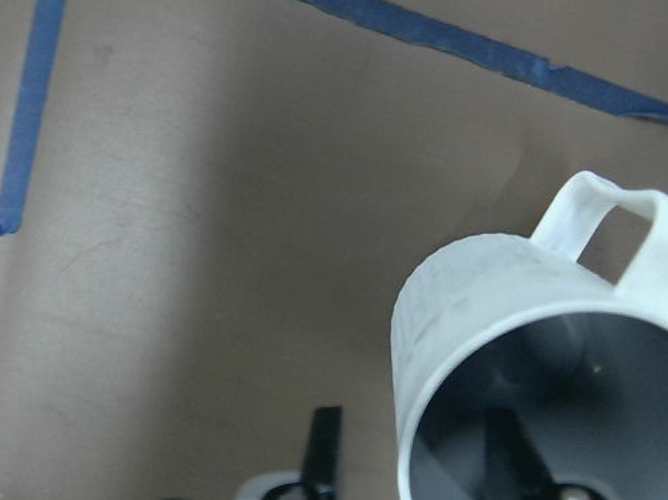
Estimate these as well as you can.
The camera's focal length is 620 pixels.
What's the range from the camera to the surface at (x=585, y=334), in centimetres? 22.0 centimetres
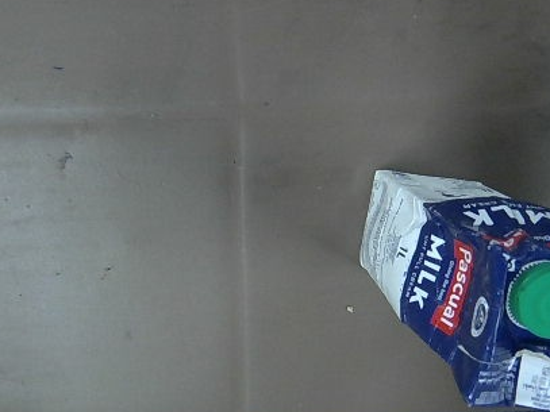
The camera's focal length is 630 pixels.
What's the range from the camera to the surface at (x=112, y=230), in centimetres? 43.8 centimetres
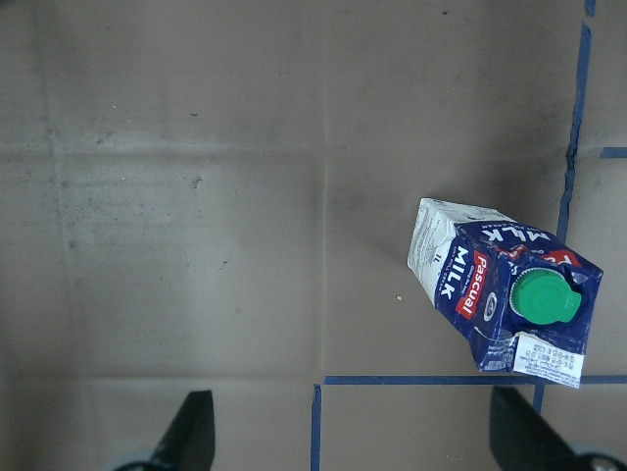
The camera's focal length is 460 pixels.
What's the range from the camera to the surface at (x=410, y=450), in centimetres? 50.3 centimetres
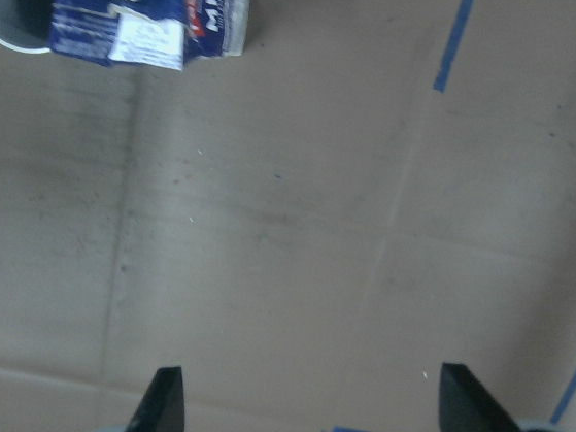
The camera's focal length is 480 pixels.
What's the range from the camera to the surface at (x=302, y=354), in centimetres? 49.5 centimetres
